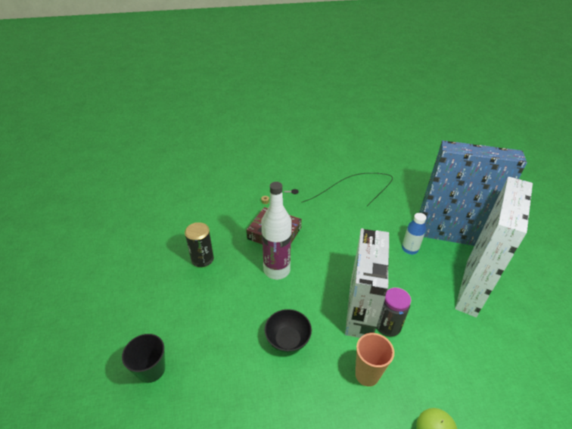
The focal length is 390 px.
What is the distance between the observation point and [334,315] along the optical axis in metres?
1.007

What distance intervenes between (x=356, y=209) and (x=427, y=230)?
234 mm

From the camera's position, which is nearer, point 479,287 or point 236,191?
point 479,287

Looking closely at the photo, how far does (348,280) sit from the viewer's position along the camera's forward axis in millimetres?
1094

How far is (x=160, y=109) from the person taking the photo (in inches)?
72.39

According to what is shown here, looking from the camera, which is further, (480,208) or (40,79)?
(40,79)

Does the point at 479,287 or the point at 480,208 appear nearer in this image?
the point at 479,287

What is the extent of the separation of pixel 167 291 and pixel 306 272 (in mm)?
384

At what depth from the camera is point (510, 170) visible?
3.317 feet

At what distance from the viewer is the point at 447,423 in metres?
0.752

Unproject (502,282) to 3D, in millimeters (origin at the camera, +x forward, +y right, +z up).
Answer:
(1094, 598, -189)

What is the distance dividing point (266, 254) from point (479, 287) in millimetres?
528

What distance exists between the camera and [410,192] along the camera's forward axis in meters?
1.388

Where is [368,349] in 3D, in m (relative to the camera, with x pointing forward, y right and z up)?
(0.874, 0.182, -0.302)

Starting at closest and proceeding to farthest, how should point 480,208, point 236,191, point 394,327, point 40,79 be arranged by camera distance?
point 394,327 → point 480,208 → point 236,191 → point 40,79

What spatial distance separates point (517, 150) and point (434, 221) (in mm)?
283

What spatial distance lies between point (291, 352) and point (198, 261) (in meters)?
0.377

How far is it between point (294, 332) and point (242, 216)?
0.462 m

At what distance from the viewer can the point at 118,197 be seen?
135.3 cm

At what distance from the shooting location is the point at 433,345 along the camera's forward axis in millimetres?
949

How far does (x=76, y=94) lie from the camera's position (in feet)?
6.405

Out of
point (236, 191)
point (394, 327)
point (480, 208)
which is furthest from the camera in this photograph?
point (236, 191)

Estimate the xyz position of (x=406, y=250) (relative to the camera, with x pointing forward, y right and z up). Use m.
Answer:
(1.168, 0.357, -0.108)
